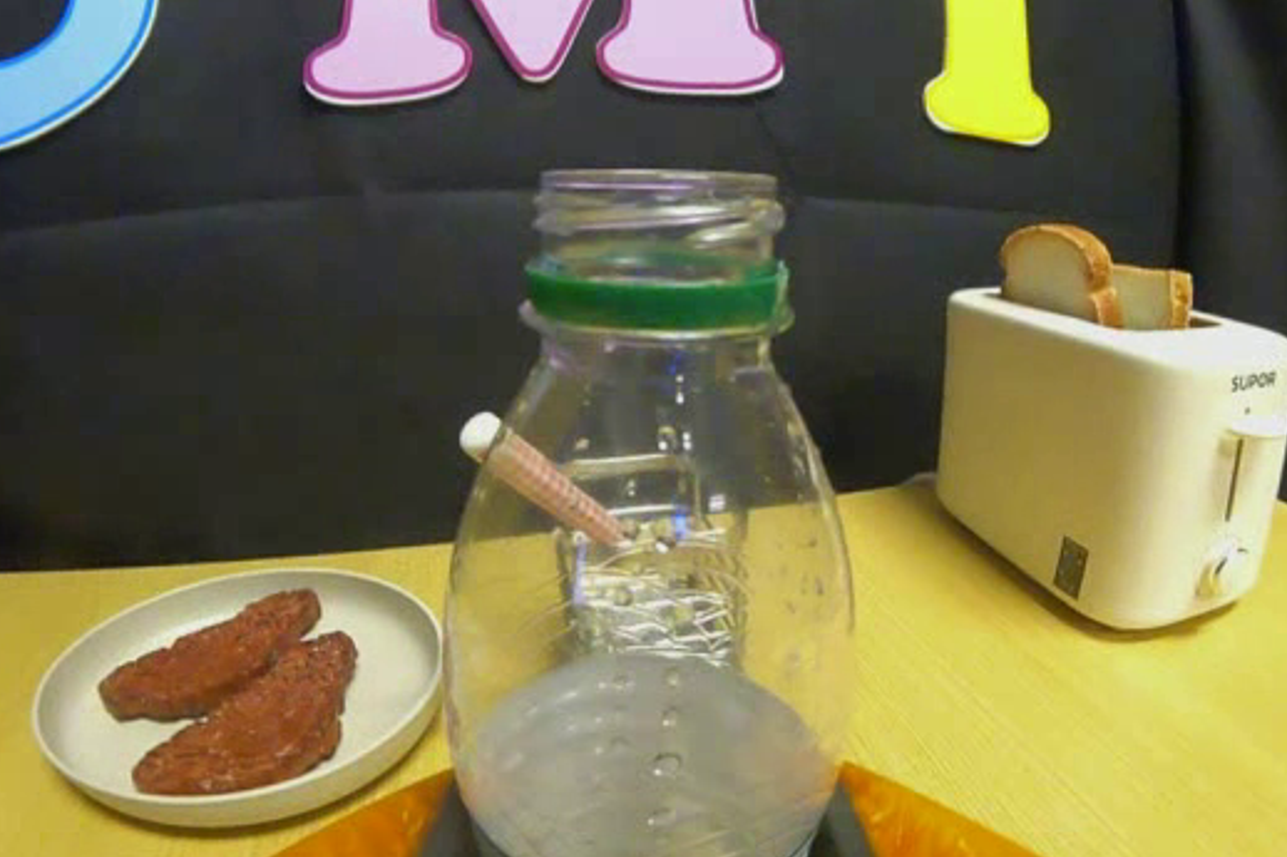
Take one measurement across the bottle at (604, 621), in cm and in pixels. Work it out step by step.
Actual size ≈ 5.3 cm
Edge pixels: (448, 621), (850, 621)
Apparent size = 850 − 448 = 402 px
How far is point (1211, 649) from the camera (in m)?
0.330
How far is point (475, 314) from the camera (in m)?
0.527
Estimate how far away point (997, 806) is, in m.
0.251
